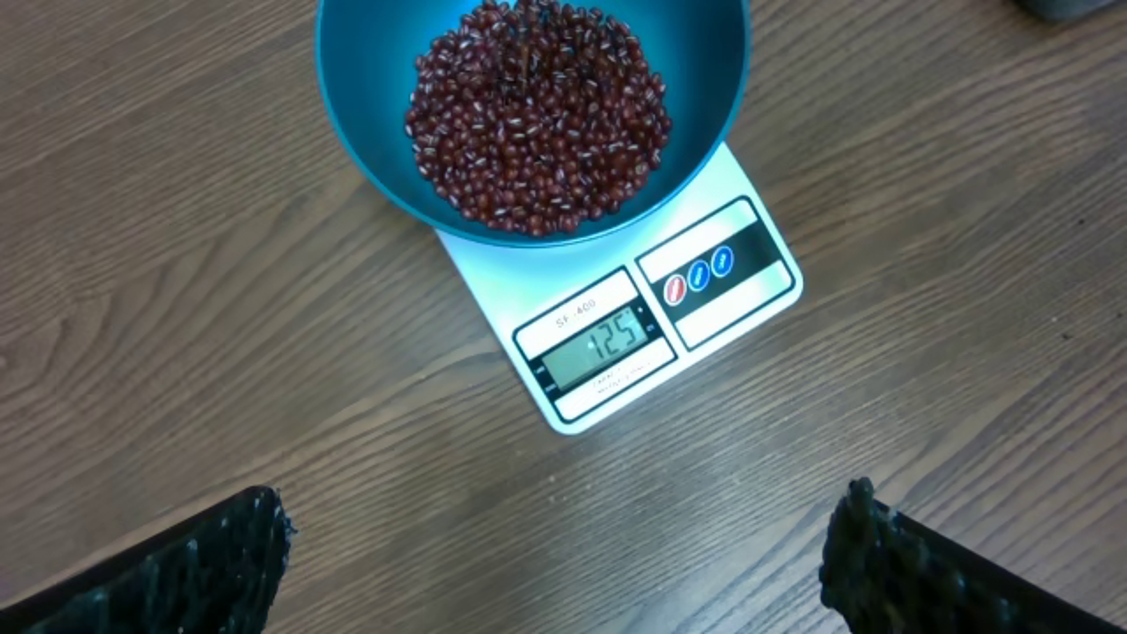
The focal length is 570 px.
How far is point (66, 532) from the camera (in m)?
0.303
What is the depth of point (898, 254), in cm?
31.4
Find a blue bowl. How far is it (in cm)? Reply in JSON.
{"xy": [377, 34], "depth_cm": 24.9}
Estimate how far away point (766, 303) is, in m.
0.297
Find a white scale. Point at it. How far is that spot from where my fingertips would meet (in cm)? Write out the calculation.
Where the fingertips would meet: pixel (560, 521), depth ≈ 9.5 cm
White scale: pixel (617, 307), depth ≈ 29.2 cm
Ahead = object depth − fingertip depth = 29.2 − 9.5 = 19.7 cm
Right of the fingertips ≈ 2.7 cm
Down from the fingertips ≈ -4.0 cm
Distance = √(ahead² + right² + down²) = √(19.7² + 2.7² + (-4.0)²) = 20.3 cm
